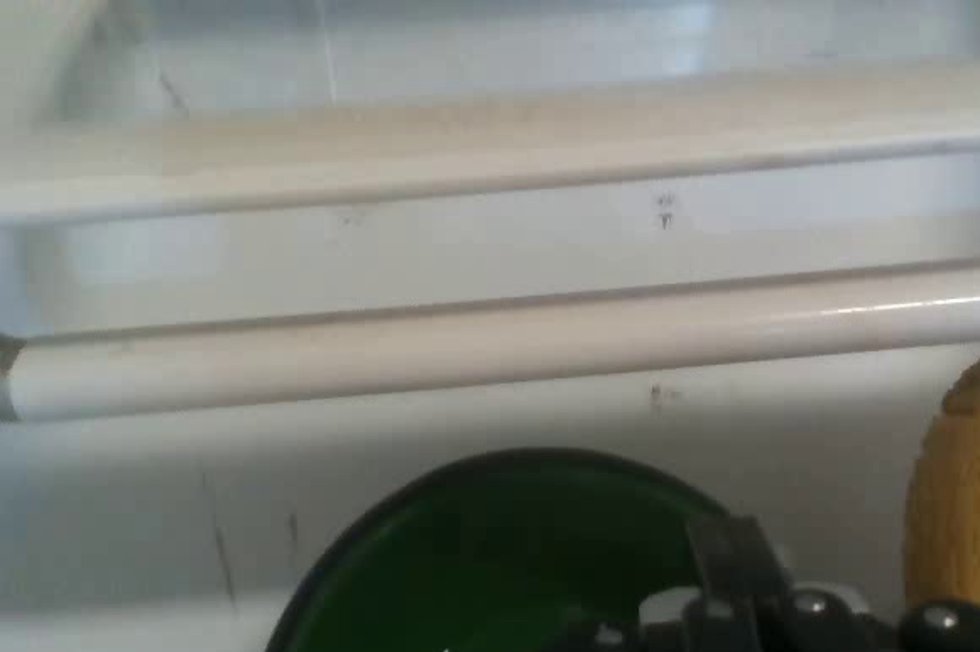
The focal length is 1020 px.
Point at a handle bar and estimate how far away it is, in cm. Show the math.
Pixel: (507, 338)
Endpoints: (544, 305), (550, 378)
Apparent span = sqrt((550 - 544)^2 + (378 - 305)^2) = 73 px
Real span ≈ 1.6 cm
Distance = focal length * real span / apparent span = 1020 * 1.6 / 73 = 22.4 cm
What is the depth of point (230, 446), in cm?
34.7
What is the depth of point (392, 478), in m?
0.344
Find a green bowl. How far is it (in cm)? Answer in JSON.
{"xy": [458, 592], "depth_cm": 32.1}
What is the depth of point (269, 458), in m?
0.346
